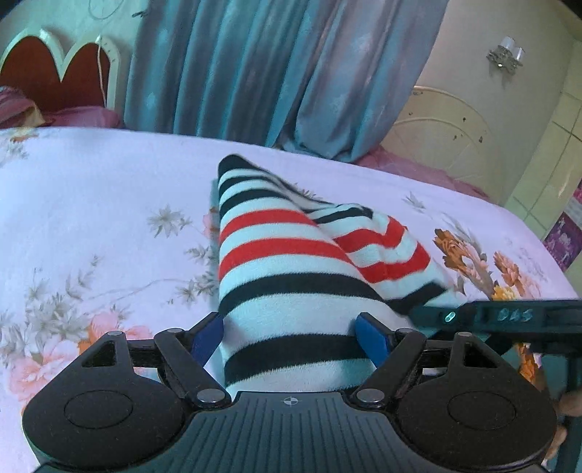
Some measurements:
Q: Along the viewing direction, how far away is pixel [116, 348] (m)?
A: 0.073m.
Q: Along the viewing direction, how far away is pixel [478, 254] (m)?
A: 0.394m.
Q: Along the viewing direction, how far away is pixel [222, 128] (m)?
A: 1.284m.
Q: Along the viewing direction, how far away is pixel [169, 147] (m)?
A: 0.354m.
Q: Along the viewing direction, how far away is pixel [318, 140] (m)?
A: 1.327m.
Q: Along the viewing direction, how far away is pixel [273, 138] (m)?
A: 1.344m.
